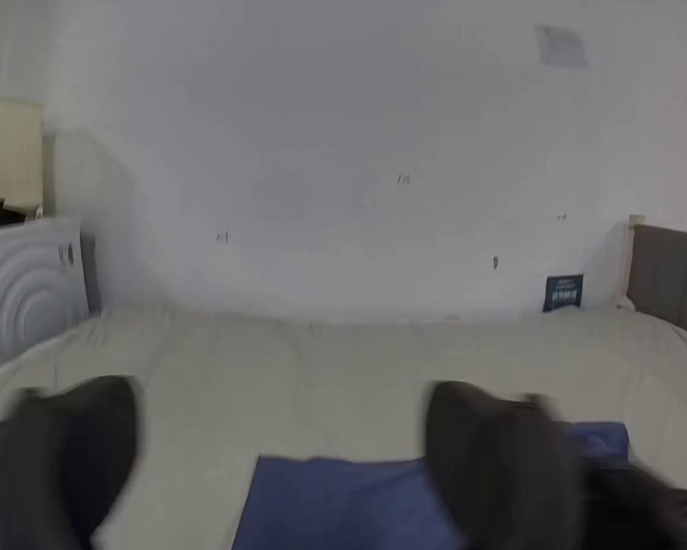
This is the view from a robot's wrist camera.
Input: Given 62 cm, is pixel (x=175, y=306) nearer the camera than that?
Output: No
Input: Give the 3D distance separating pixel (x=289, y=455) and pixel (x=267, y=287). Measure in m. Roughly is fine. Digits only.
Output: 0.73
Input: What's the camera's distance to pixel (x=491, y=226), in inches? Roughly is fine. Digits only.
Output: 47
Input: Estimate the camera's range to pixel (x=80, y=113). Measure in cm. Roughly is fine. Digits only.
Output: 102
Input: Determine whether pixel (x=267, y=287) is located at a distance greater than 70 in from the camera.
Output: No
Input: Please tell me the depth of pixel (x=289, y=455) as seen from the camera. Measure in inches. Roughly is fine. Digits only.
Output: 21
